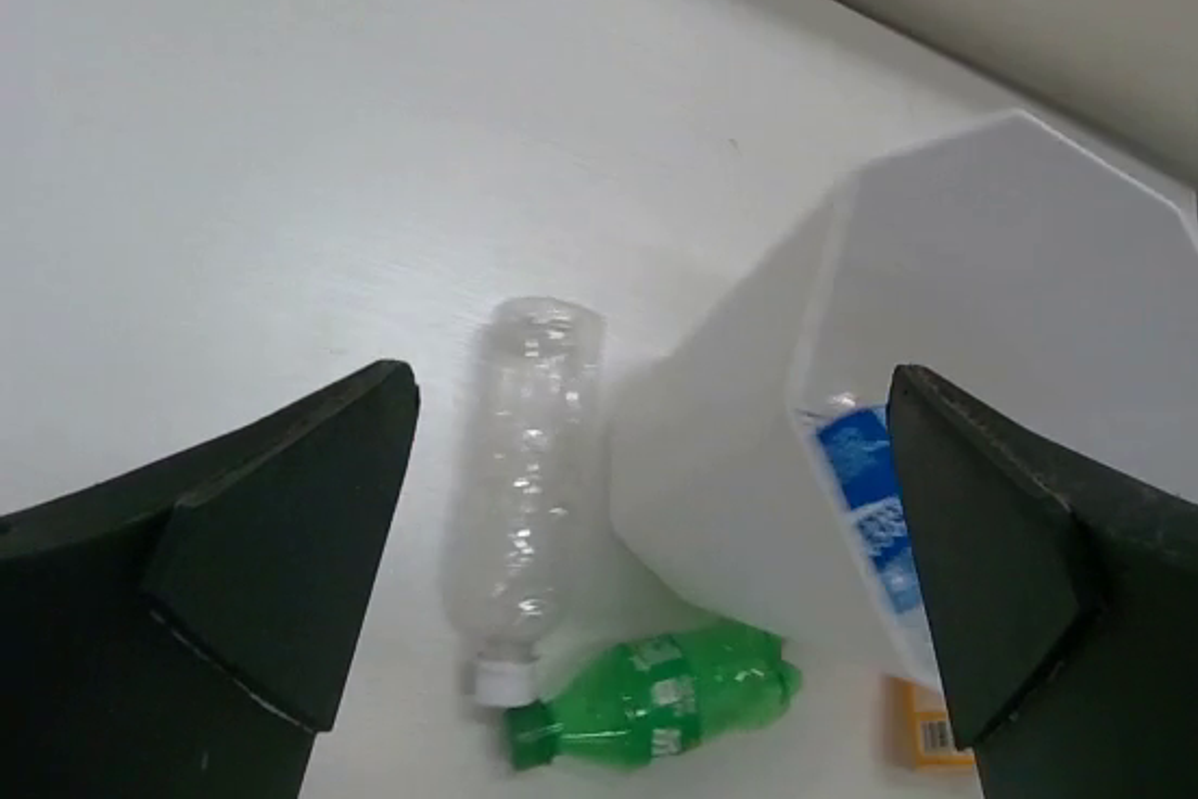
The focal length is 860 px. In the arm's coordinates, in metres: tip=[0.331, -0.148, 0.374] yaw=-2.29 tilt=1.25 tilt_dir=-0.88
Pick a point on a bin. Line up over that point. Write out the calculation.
Bin: pixel (1042, 257)
Where the gripper would land: (397, 512)
Gap right in the image ≈ 0.237 m
Gap up in the image ≈ 0.103 m
Image right, in the arm's axes = (cos(yaw), sin(yaw)) = (cos(-2.29), sin(-2.29)) = (-0.659, -0.752)
Image up, in the arm's axes = (-sin(yaw), cos(yaw)) = (0.752, -0.659)
Move = gap right · image right + gap up · image up = 0.237 · (-0.659, -0.752) + 0.103 · (0.752, -0.659) = (-0.079, -0.246) m
Target = tip + move = (0.331, -0.148) + (-0.079, -0.246) = (0.252, -0.394) m
Length of the move = √((-0.079)² + (-0.246)²) = 0.258 m
Lined up to begin with (within 0.02 m)? 0.258 ≥ 0.02, so no
